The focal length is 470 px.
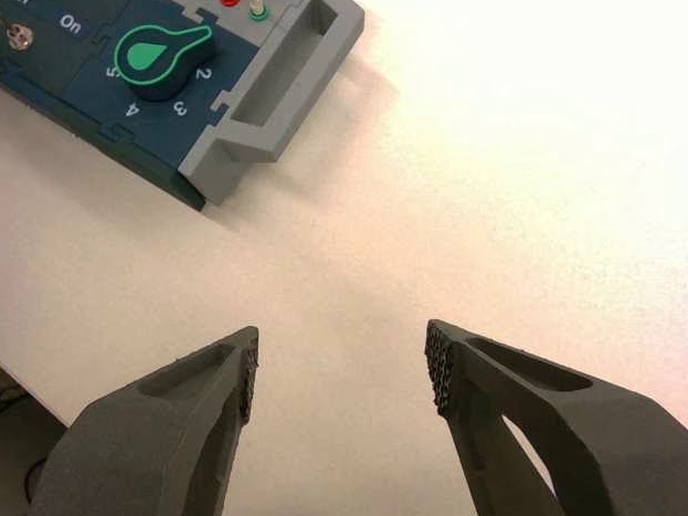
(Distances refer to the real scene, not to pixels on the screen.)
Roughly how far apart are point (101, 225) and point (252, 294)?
140 mm

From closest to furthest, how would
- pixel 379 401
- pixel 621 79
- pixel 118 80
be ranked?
1. pixel 118 80
2. pixel 379 401
3. pixel 621 79

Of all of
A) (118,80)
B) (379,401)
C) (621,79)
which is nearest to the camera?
(118,80)

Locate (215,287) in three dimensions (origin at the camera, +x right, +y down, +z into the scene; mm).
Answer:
(-102, 24, 369)

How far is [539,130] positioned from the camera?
39.2cm

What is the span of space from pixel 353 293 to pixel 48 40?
282 millimetres

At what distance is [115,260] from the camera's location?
0.372m

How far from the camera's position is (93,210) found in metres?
0.378

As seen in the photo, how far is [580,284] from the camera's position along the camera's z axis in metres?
0.370

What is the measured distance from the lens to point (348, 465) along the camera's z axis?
0.347m

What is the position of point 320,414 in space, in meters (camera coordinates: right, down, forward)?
(-0.018, 0.119, 0.353)

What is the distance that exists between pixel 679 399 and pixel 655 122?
0.217 m

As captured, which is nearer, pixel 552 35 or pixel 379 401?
pixel 379 401

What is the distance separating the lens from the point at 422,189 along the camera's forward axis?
38.3 cm

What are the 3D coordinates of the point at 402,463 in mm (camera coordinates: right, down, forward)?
(42, 152, 348)

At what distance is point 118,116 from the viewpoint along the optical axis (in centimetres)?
29.9

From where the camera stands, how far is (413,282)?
370 millimetres

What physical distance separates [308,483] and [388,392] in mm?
89

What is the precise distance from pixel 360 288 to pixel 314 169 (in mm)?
105

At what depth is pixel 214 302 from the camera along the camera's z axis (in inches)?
14.44

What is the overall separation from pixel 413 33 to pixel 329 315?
0.826 ft

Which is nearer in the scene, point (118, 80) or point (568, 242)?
point (118, 80)

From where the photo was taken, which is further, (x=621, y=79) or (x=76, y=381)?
(x=621, y=79)
